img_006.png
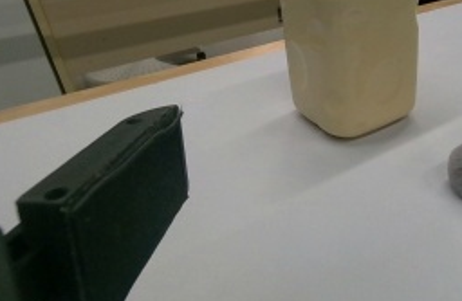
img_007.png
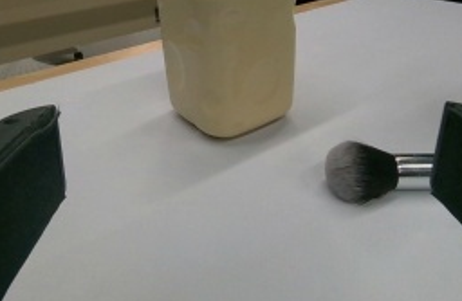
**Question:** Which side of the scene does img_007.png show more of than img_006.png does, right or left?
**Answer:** right

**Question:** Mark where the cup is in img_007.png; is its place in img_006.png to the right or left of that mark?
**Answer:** right

